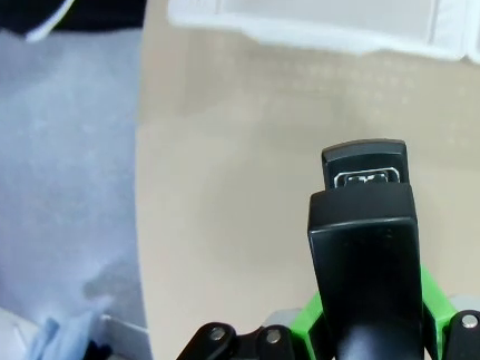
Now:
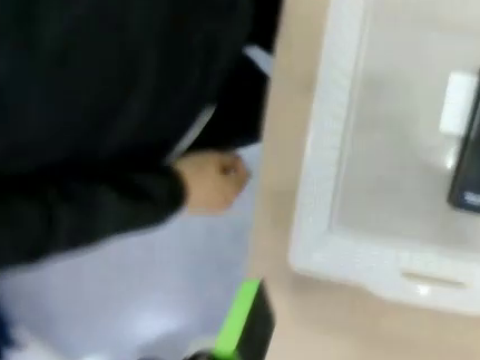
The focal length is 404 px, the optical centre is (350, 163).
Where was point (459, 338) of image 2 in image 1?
[360, 126]
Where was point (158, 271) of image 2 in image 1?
[91, 191]
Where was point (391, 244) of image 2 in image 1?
[279, 21]
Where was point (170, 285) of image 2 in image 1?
[104, 205]
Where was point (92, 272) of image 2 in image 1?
[29, 205]
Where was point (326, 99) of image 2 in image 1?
out of view
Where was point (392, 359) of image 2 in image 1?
[291, 156]
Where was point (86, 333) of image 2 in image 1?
[29, 273]
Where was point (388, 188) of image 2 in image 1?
out of view
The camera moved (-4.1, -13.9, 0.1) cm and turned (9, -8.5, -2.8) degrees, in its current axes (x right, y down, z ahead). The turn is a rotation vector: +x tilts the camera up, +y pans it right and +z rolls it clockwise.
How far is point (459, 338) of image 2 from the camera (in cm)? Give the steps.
Same point in image 1: (360, 126)
Lens distortion: too large to triangulate
Depth: about 34.5 cm
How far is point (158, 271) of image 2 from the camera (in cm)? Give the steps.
Same point in image 1: (91, 191)
Lens distortion: too large to triangulate
Depth: about 140.9 cm
